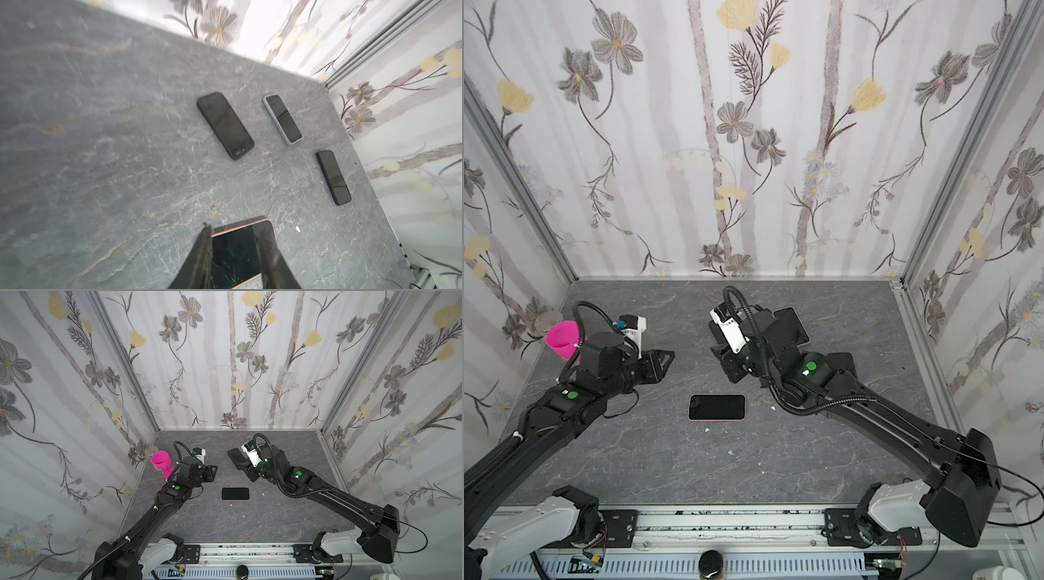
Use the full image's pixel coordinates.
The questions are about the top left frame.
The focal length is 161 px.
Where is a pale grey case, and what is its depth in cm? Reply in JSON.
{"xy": [282, 118], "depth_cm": 46.5}
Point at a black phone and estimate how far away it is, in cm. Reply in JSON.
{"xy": [225, 125], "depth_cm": 35.7}
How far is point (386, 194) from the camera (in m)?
0.619
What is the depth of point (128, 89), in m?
0.293
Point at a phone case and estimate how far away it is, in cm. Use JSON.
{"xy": [271, 225], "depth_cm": 32.3}
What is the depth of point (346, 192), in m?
0.473
